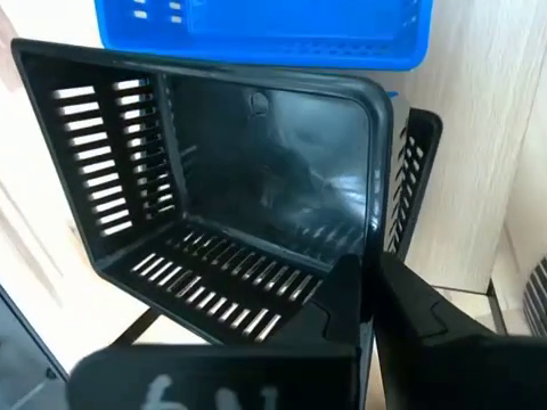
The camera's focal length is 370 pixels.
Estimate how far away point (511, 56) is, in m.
0.194
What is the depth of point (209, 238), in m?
0.196
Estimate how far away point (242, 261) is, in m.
0.184
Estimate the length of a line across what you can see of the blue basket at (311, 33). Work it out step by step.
True span ~ 14.7 cm
Opposite edges: (100, 35), (427, 35)
Apparent span = 427 - 100 = 327 px
